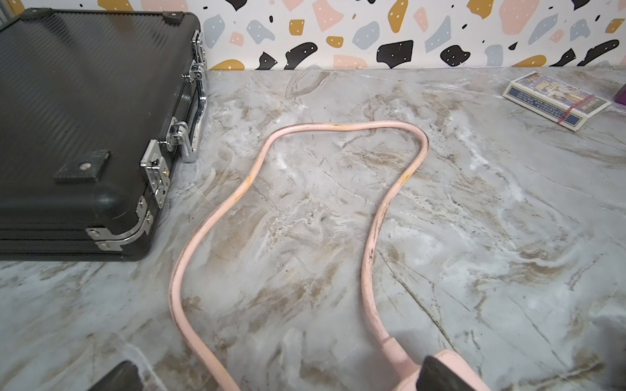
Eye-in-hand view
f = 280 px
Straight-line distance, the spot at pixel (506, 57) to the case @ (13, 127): 0.63 m.
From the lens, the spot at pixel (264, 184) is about 0.25 m away.
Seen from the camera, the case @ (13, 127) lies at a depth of 0.17 m.
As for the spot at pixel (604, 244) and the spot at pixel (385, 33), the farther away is the spot at pixel (385, 33).
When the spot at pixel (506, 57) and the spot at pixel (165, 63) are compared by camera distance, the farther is the spot at pixel (506, 57).
